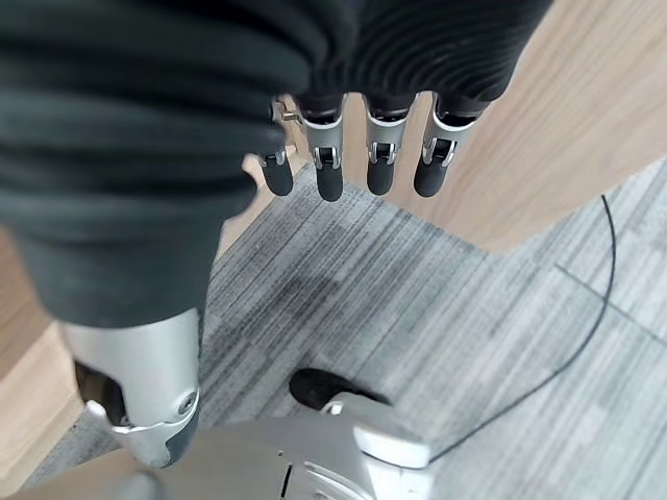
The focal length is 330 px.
**Question:** Estimate the camera's range to the spot at pixel (331,483). Use a full sentence.
**Answer:** The spot at pixel (331,483) has a depth from the camera of 19.6 cm.

**Question:** How far off is the spot at pixel (104,440) from whoever took this picture? Use a full sentence.
**Answer:** The distance from the camera to the spot at pixel (104,440) is 59.4 cm.

**Question:** I want the one farther from the camera, the spot at pixel (479,209) or the spot at pixel (512,50). Use a full sentence.
**Answer:** Between the spot at pixel (512,50) and the spot at pixel (479,209), the one that lies farther from the camera is the spot at pixel (479,209).

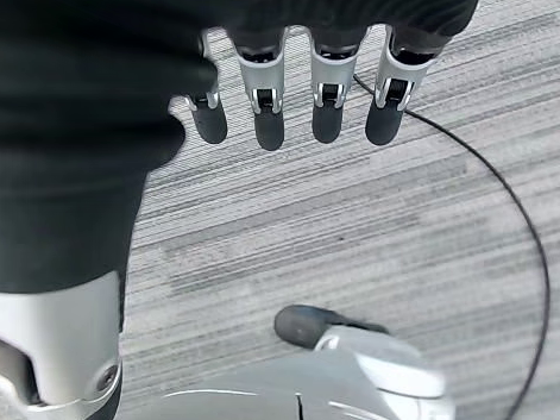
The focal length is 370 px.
**Question:** Estimate the camera's range to the spot at pixel (206,288). Use a full sentence.
**Answer:** The spot at pixel (206,288) has a depth from the camera of 61.9 cm.

**Question:** How far off is the spot at pixel (215,224) from whoever took this picture? Use a full sentence.
**Answer:** The distance from the camera to the spot at pixel (215,224) is 62.9 cm.

**Question:** I want the one farther from the camera, the spot at pixel (523,126) or the spot at pixel (384,96). Use a full sentence.
**Answer:** Between the spot at pixel (384,96) and the spot at pixel (523,126), the one that lies farther from the camera is the spot at pixel (523,126).

